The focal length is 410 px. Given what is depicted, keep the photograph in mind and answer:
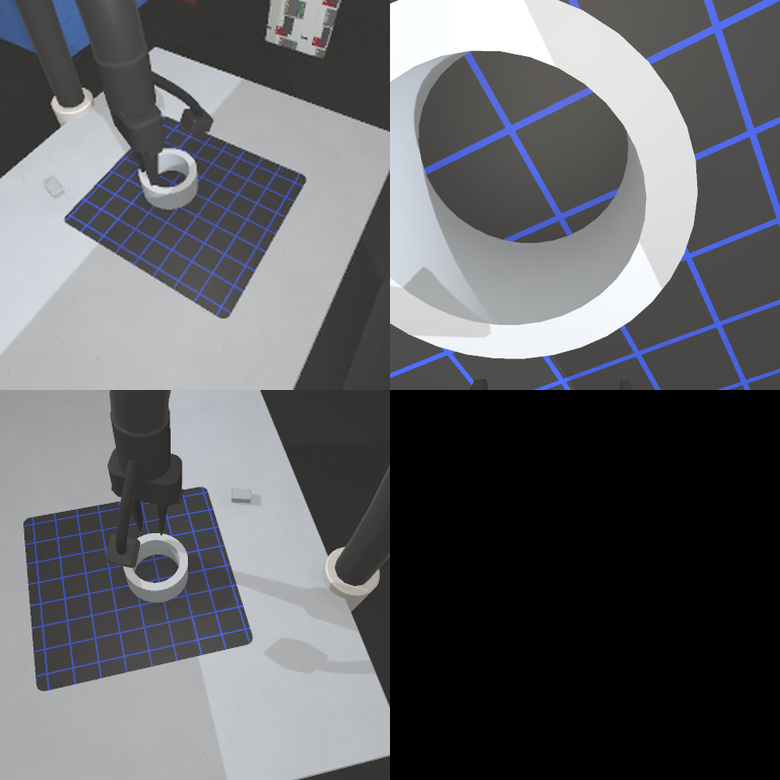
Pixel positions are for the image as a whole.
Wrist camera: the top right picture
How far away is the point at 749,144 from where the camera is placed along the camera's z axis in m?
0.147

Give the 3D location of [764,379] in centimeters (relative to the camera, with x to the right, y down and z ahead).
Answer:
(8.5, 8.8, 19.2)

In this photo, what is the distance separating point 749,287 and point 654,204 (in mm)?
93

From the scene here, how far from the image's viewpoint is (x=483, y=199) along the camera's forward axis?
0.512ft

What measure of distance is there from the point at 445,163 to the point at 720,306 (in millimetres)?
128

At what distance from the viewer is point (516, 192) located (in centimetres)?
15.5

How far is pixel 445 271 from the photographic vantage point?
0.432 ft

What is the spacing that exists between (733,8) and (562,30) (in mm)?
71

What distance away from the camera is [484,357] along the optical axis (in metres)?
0.187

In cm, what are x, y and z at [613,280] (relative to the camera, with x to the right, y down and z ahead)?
(0.8, 2.4, 11.4)

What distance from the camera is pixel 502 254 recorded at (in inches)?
6.06

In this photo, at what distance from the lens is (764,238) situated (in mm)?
163

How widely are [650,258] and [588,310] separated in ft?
0.079

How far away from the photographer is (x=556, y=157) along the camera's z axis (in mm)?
149

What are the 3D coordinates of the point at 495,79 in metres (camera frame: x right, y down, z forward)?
(-0.031, -0.039, 0.139)

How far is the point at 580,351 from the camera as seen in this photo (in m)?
0.186
